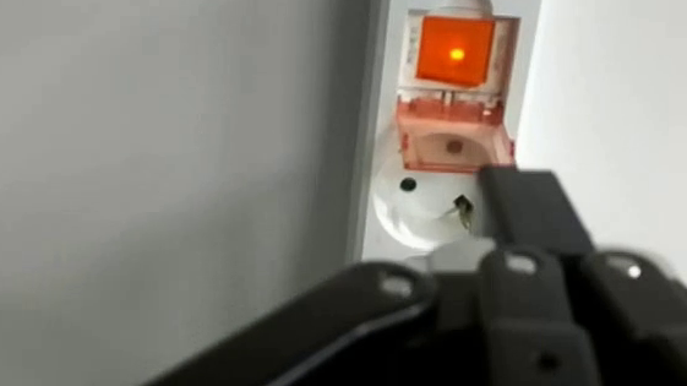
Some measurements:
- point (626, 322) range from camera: 0.11 m
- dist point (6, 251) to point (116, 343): 0.05 m
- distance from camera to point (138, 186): 0.32 m
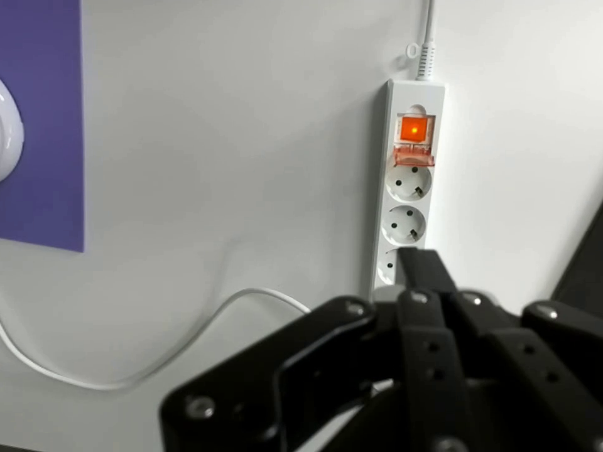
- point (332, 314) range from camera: 0.12 m
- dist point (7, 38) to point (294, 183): 0.29 m
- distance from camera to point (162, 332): 0.53 m
